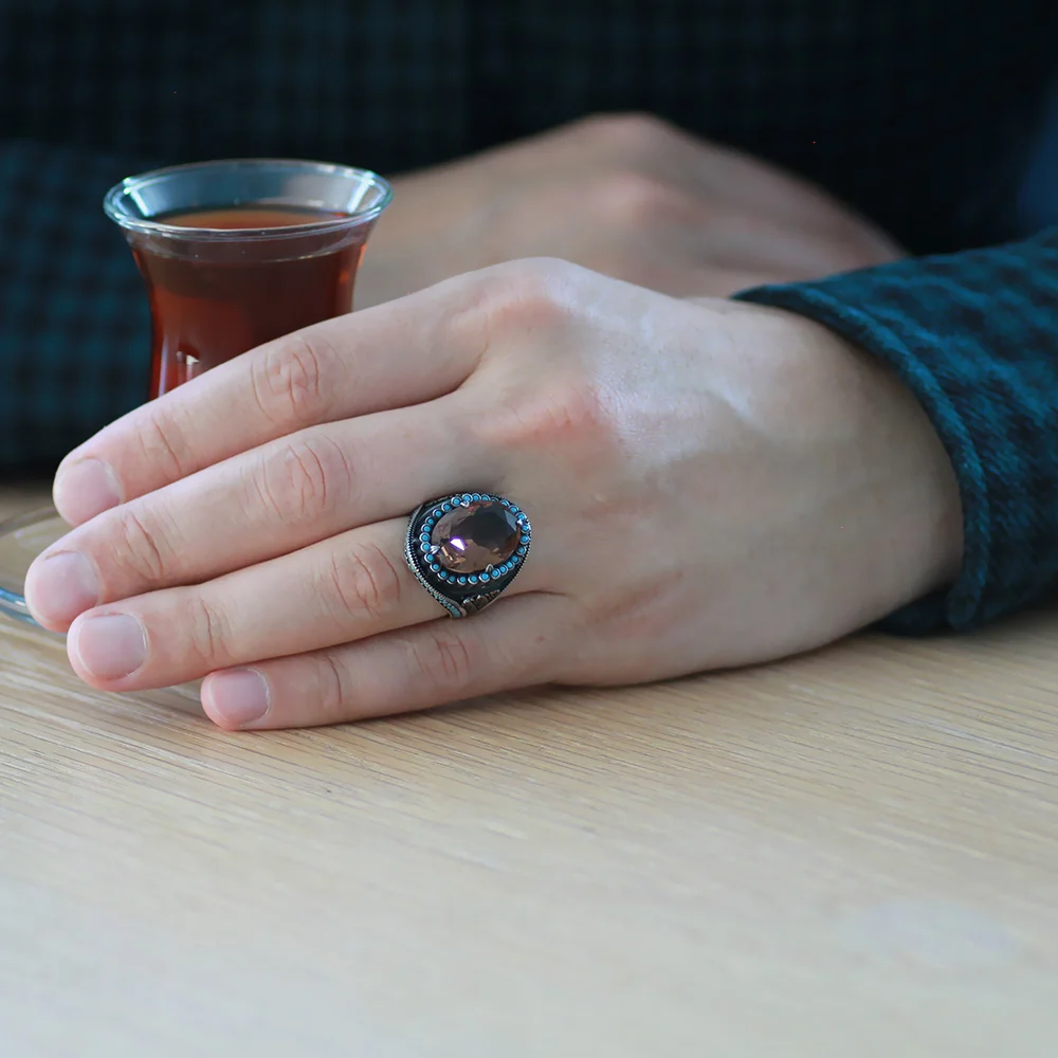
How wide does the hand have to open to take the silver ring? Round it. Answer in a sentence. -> I'd put it at 2 cm.
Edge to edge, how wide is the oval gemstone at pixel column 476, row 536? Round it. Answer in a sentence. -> That'd be about 1 cm.
